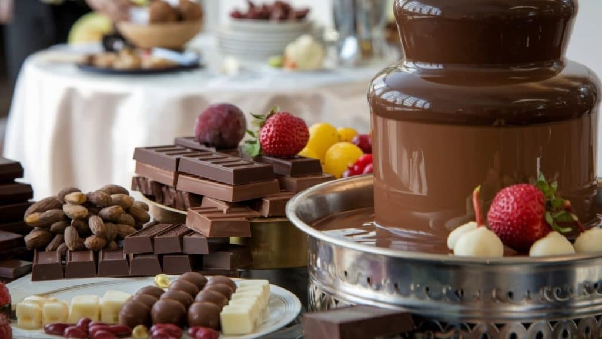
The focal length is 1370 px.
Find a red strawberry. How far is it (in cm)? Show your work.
Position in the image: (529, 214)
Edges: (487, 219), (569, 209)
Span in pixels = sqrt((569 - 487)^2 + (219 - 209)^2) = 83 px
Real span: about 5.2 cm
Depth = focal length * real span / span in pixels = 1370 * 5.2 / 83 = 85.8 cm
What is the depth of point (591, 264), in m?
0.847
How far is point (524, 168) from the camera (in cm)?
90.1
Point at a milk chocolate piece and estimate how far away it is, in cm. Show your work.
Position in the image: (227, 189)
Edges: (177, 185), (278, 191)
Span in pixels = sqrt((278 - 177)^2 + (191 - 185)^2) = 101 px
Real span: about 8.0 cm
Depth = focal length * real span / span in pixels = 1370 * 8.0 / 101 = 108.5 cm
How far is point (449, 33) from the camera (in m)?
0.912
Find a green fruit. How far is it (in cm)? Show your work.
Position in the image: (90, 28)
Edges: (67, 39), (110, 21)
Span in pixels = sqrt((110 - 67)^2 + (39 - 21)^2) = 47 px
Real span: about 11.5 cm
Depth = focal length * real span / span in pixels = 1370 * 11.5 / 47 = 335.2 cm
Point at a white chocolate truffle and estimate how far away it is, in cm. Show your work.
Position in the image: (479, 243)
Edges: (454, 246), (502, 243)
Span in pixels = sqrt((502 - 454)^2 + (246 - 243)^2) = 48 px
Real span: about 3.0 cm
Depth = focal length * real span / span in pixels = 1370 * 3.0 / 48 = 85.6 cm
